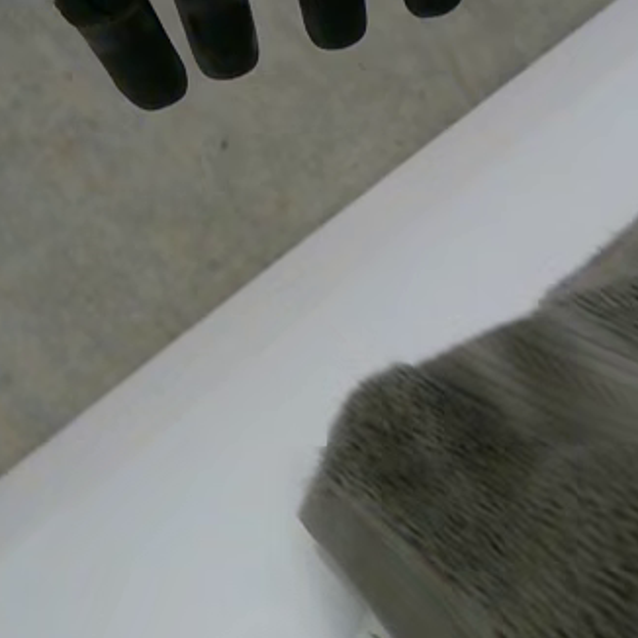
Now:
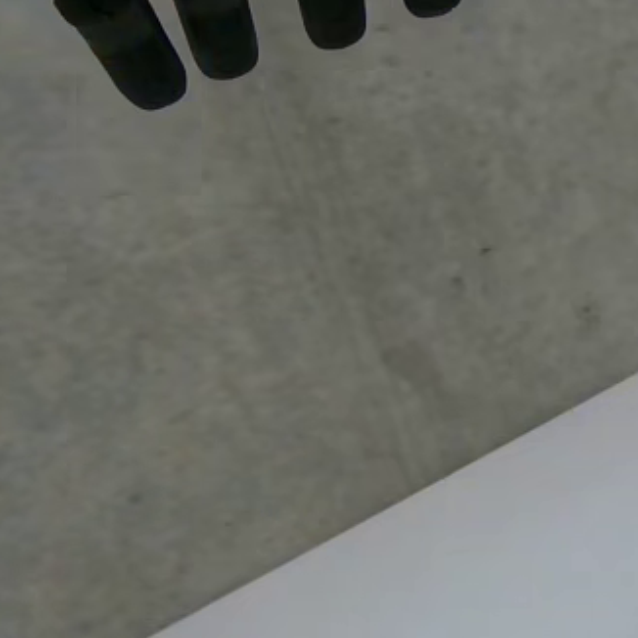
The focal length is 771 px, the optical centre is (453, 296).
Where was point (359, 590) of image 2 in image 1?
[452, 176]
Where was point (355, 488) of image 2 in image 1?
[421, 108]
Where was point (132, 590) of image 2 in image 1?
[244, 228]
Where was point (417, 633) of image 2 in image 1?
[520, 183]
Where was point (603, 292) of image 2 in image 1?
out of view
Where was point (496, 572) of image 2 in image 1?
[579, 126]
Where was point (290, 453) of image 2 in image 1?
[355, 82]
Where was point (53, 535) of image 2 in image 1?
[161, 189]
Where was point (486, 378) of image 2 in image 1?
out of view
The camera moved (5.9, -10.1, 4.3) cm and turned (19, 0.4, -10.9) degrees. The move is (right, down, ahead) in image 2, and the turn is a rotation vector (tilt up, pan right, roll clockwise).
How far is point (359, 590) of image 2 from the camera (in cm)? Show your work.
Same point in image 1: (452, 176)
Lens distortion: small
Without the rotation = (452, 176) rotated by (-19, -0.4, 10.9) degrees = (445, 434)
Shift in y = 434 - 590 = -156 px
Pixels from centre = 434 - 296 = 138 px
Depth = (focal length * move down - pixels from centre * move ahead) / shift = (771 * (-10.1) - 138 * 4.3) / (-156) = (-7787.1 - 593.4) / (-156) = -8380.5 / (-156) = 53.7 cm
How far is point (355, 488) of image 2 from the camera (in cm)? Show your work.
Same point in image 1: (421, 108)
Lens distortion: small
Without the rotation = (421, 108) rotated by (-19, -0.4, 10.9) degrees = (428, 363)
Shift in y = 363 - 488 = -125 px
Pixels from centre = 363 - 296 = 67 px
Depth = (focal length * move down - pixels from centre * move ahead) / shift = (771 * (-10.1) - 67 * 4.3) / (-125) = (-7787.1 - 288.1) / (-125) = -8075.2 / (-125) = 64.6 cm
